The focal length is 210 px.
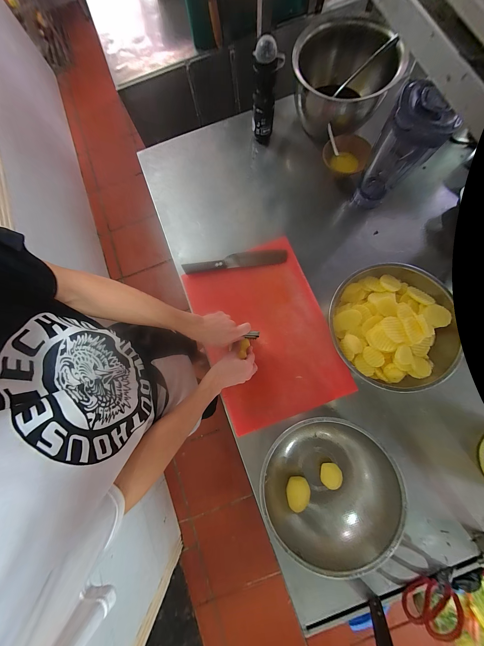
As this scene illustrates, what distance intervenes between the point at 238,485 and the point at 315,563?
1107 millimetres

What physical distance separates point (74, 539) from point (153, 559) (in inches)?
52.59

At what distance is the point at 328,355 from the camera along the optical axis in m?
0.586

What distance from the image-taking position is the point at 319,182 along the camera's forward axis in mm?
740

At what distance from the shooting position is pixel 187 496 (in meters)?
1.405

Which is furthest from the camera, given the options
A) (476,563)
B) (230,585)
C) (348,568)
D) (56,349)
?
(230,585)

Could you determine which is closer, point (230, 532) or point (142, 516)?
point (142, 516)

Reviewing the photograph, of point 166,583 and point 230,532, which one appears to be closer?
point 166,583

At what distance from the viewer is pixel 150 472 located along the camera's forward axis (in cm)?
34.1

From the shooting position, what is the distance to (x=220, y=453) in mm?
1471

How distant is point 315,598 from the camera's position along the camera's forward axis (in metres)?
0.541

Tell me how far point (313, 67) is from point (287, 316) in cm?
91.4

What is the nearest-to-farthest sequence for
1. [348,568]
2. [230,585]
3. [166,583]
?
[348,568] < [166,583] < [230,585]

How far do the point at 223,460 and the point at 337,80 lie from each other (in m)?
2.078

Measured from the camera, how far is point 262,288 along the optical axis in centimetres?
65.0

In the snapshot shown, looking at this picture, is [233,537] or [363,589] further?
[233,537]

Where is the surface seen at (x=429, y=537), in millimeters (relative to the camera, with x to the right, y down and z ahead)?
(478, 548, 539)

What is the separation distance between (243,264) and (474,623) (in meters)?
2.244

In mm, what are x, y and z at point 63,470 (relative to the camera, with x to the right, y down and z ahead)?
(-178, 146, 210)

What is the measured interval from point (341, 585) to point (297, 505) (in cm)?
25.6

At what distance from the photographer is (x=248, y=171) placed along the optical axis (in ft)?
2.577

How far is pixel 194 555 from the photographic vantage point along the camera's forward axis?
132.4 cm

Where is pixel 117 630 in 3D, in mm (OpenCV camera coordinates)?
(-495, 1224, 841)
